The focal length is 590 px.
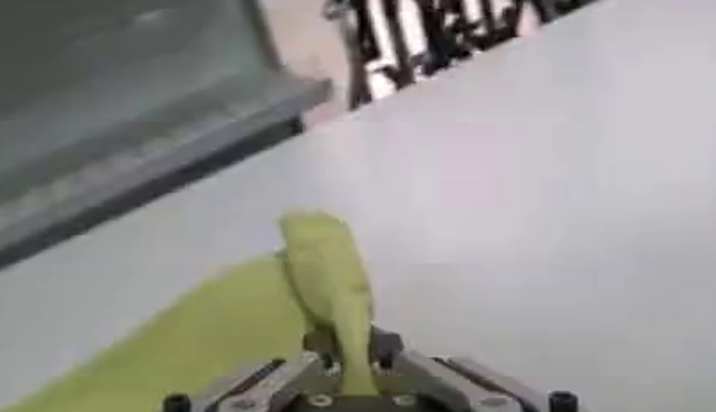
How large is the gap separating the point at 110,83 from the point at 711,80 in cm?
114.0

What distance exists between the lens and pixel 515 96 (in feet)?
1.73

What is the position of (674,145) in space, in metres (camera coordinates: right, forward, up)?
(0.191, 0.367, 0.037)

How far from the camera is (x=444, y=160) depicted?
17.50 inches

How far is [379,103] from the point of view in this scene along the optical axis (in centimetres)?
62.6

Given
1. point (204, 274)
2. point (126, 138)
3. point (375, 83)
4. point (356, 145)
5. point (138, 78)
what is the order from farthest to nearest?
point (375, 83), point (138, 78), point (126, 138), point (356, 145), point (204, 274)

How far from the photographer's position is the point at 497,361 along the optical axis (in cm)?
24.6

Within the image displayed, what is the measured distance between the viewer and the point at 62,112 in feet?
3.95

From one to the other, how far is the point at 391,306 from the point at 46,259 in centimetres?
36.1

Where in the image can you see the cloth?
(342, 292)

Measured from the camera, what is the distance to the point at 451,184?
0.40m

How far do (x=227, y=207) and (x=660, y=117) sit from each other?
0.33 m

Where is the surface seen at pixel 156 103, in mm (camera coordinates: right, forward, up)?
(-457, 1287, 232)

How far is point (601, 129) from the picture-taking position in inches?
16.31

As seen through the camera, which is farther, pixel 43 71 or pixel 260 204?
pixel 43 71

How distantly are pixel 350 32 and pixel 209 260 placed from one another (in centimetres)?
65.6

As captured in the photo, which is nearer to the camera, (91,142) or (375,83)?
(91,142)

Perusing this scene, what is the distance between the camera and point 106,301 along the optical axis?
0.40 meters
